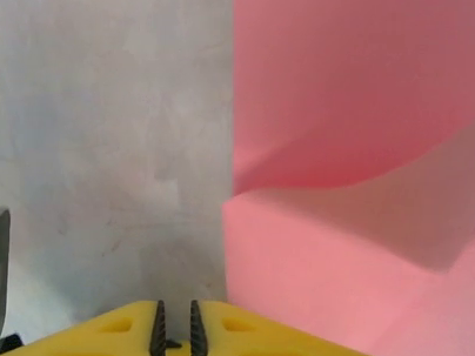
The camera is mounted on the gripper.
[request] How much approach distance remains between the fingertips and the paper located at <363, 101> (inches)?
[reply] 1.3
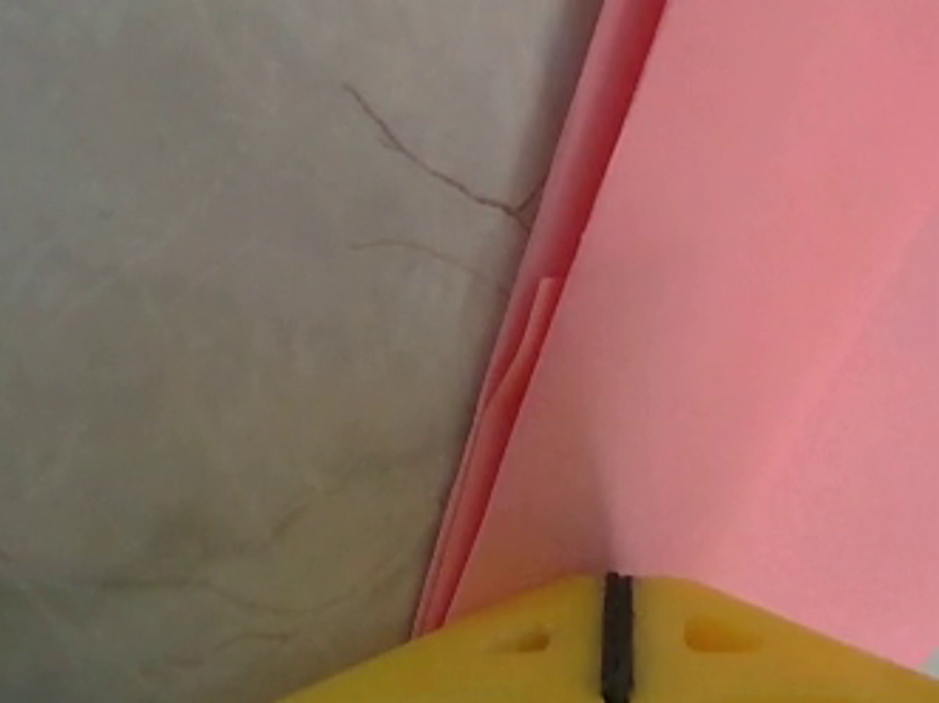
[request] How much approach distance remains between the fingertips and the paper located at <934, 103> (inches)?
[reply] 1.4
